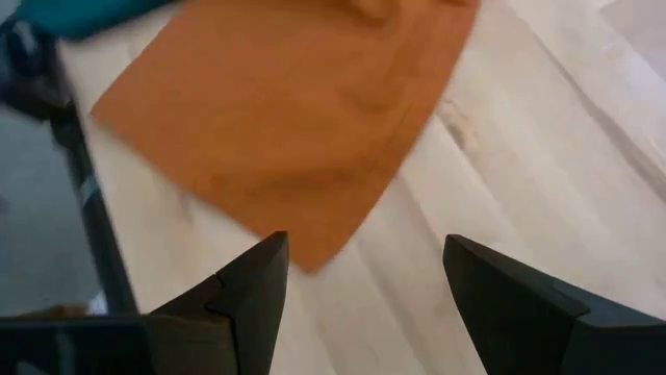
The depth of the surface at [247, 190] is 23.0 cm.
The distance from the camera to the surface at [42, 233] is 115.0 cm.
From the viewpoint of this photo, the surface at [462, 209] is 21.6 cm away.
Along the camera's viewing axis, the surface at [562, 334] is 6.2 cm out.
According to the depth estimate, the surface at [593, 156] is 21.5 cm from the camera.
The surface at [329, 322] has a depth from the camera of 20.8 cm.
